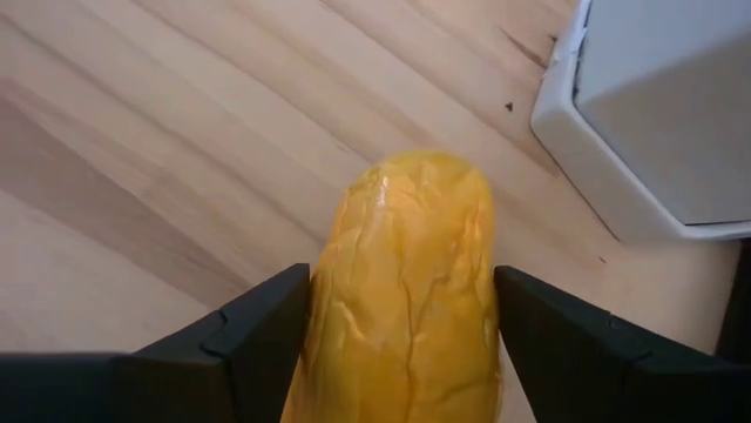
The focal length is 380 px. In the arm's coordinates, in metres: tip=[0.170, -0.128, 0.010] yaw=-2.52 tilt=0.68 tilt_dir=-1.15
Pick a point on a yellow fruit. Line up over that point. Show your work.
Yellow fruit: pixel (340, 293)
Spot straight below the gripper: (408, 278)
Gap right in the picture ≈ -0.020 m
Gap up in the picture ≈ -0.005 m
Picture right, in the arm's axes = (cos(yaw), sin(yaw)) = (cos(-2.52), sin(-2.52)) = (-0.813, -0.582)
Picture up, in the arm's axes = (-sin(yaw), cos(yaw)) = (0.582, -0.813)
Move = gap right * picture right + gap up * picture up = -0.020 * (-0.813, -0.582) + (-0.005) * (0.582, -0.813) = (0.013, 0.016) m
New position = tip + move = (0.170, -0.128) + (0.013, 0.016) = (0.183, -0.112) m
Distance to move = sqrt(0.013^2 + 0.016^2) = 0.021 m
Lined up before the move (within 0.02 m)? 0.021 >= 0.02, so no
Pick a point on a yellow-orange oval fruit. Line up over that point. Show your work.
Yellow-orange oval fruit: pixel (405, 270)
Spot straight below the gripper: (408, 278)
Gap right in the picture ≈ -0.005 m
Gap up in the picture ≈ 0.000 m
Picture right, in the arm's axes = (cos(yaw), sin(yaw)) = (cos(-2.52), sin(-2.52)) = (-0.813, -0.582)
Picture up, in the arm's axes = (-sin(yaw), cos(yaw)) = (0.582, -0.813)
Move = gap right * picture right + gap up * picture up = -0.005 * (-0.813, -0.582) + 0.000 * (0.582, -0.813) = (0.004, 0.003) m
New position = tip + move = (0.170, -0.128) + (0.004, 0.003) = (0.174, -0.125) m
Distance to move = sqrt(0.004^2 + 0.003^2) = 0.005 m
Lined up before the move (within 0.02 m)? 0.005 < 0.02, so yes
